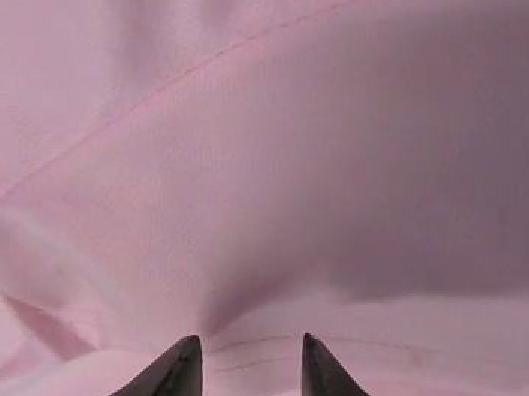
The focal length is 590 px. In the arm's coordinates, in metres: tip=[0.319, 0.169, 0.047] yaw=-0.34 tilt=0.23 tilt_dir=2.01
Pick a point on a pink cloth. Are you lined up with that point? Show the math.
Pink cloth: pixel (435, 147)
Where the gripper would land: (268, 282)
Gap right in the image ~ 0.040 m
Gap up in the image ~ 0.044 m
Image right, in the arm's axes = (cos(yaw), sin(yaw)) = (cos(-0.34), sin(-0.34)) = (0.943, -0.333)
Image up, in the arm's axes = (-sin(yaw), cos(yaw)) = (0.333, 0.943)
Move = gap right * image right + gap up * image up = 0.040 * (0.943, -0.333) + 0.044 * (0.333, 0.943) = (0.052, 0.028) m
New position = tip + move = (0.319, 0.169) + (0.052, 0.028) = (0.371, 0.197) m
Distance to move = sqrt(0.052**2 + 0.028**2) = 0.059 m
Lined up (within 0.02 m)? 0.059 >= 0.02, so no
